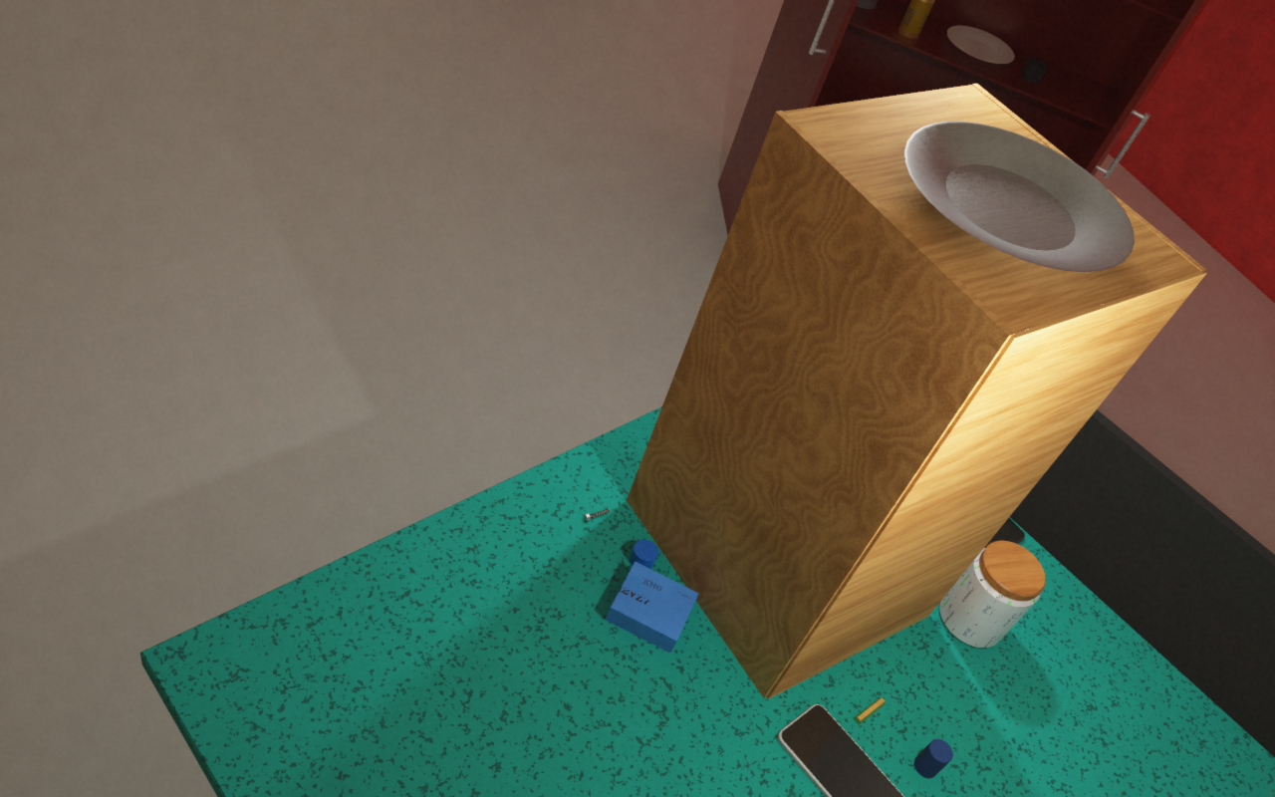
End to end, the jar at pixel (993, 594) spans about 14cm.
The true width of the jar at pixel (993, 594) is 8cm.
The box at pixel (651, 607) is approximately 8cm in width.
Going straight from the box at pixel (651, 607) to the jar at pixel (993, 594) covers 41cm.
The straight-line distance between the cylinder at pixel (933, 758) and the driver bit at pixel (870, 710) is 9cm.
